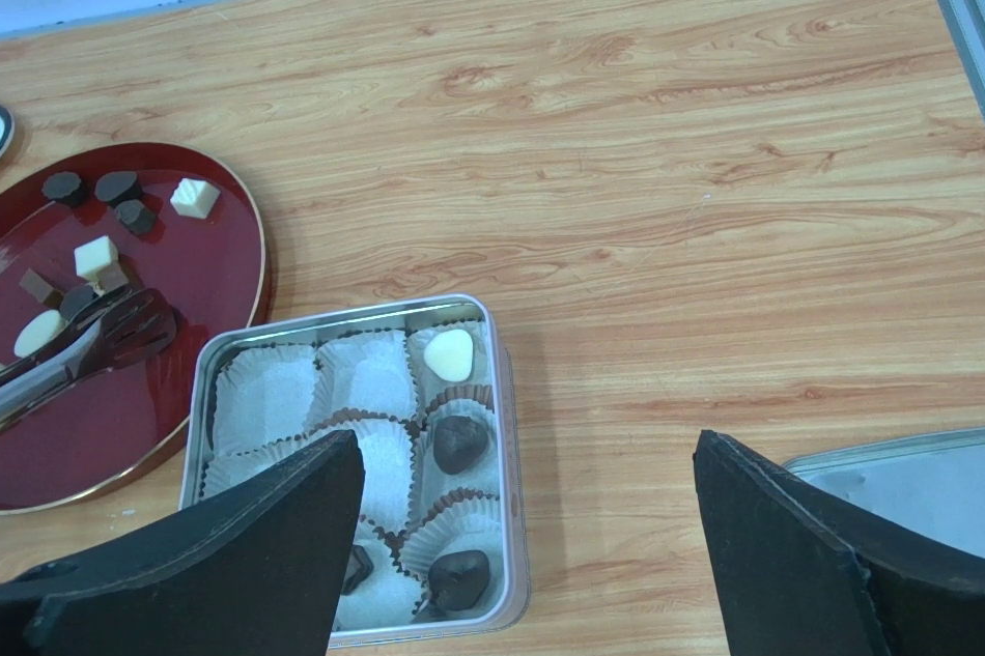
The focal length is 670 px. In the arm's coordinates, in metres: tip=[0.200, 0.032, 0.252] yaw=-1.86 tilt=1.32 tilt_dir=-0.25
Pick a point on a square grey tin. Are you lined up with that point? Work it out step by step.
Square grey tin: pixel (415, 314)
Where the gripper would land if it went straight down: (597, 588)
Error right in the picture ~ -0.101 m
Error up in the picture ~ 0.157 m
Picture right, in the arm's axes = (cos(yaw), sin(yaw)) = (cos(-1.86), sin(-1.86)) = (-0.285, -0.958)
Picture up, in the arm's axes = (-sin(yaw), cos(yaw)) = (0.958, -0.285)
Move = error right * picture right + error up * picture up = -0.101 * (-0.285, -0.958) + 0.157 * (0.958, -0.285) = (0.179, 0.052) m
New position = tip + move = (0.200, 0.032) + (0.179, 0.052) = (0.379, 0.084) m
Length of the move = sqrt(0.179**2 + 0.052**2) = 0.186 m
Lined up (within 0.02 m)? 0.186 >= 0.02, so no
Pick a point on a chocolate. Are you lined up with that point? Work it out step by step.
Chocolate: pixel (460, 571)
Where the gripper would land if it went straight down: (597, 588)
Error right in the picture ~ -0.071 m
Error up in the picture ~ 0.006 m
Picture right, in the arm's axes = (cos(yaw), sin(yaw)) = (cos(-1.86), sin(-1.86)) = (-0.285, -0.958)
Picture up, in the arm's axes = (-sin(yaw), cos(yaw)) = (0.958, -0.285)
Move = error right * picture right + error up * picture up = -0.071 * (-0.285, -0.958) + 0.006 * (0.958, -0.285) = (0.026, 0.066) m
New position = tip + move = (0.200, 0.032) + (0.026, 0.066) = (0.226, 0.098) m
Length of the move = sqrt(0.026**2 + 0.066**2) = 0.071 m
Lined up (within 0.02 m)? 0.071 >= 0.02, so no
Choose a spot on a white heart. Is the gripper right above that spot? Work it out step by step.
White heart: pixel (447, 355)
Where the gripper would land if it went straight down: (597, 588)
Error right in the picture ~ -0.084 m
Error up in the picture ~ 0.136 m
Picture right, in the arm's axes = (cos(yaw), sin(yaw)) = (cos(-1.86), sin(-1.86)) = (-0.285, -0.958)
Picture up, in the arm's axes = (-sin(yaw), cos(yaw)) = (0.958, -0.285)
Move = error right * picture right + error up * picture up = -0.084 * (-0.285, -0.958) + 0.136 * (0.958, -0.285) = (0.154, 0.042) m
New position = tip + move = (0.200, 0.032) + (0.154, 0.042) = (0.354, 0.074) m
Length of the move = sqrt(0.154**2 + 0.042**2) = 0.160 m
Lined up (within 0.02 m)? 0.160 >= 0.02, so no
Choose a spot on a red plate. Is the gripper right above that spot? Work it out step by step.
Red plate: pixel (106, 431)
Where the gripper would land if it went straight down: (597, 588)
Error right in the picture ~ -0.331 m
Error up in the picture ~ 0.108 m
Picture right, in the arm's axes = (cos(yaw), sin(yaw)) = (cos(-1.86), sin(-1.86)) = (-0.285, -0.958)
Picture up, in the arm's axes = (-sin(yaw), cos(yaw)) = (0.958, -0.285)
Move = error right * picture right + error up * picture up = -0.331 * (-0.285, -0.958) + 0.108 * (0.958, -0.285) = (0.198, 0.286) m
New position = tip + move = (0.200, 0.032) + (0.198, 0.286) = (0.398, 0.318) m
Length of the move = sqrt(0.198**2 + 0.286**2) = 0.348 m
Lined up (within 0.02 m)? 0.348 >= 0.02, so no
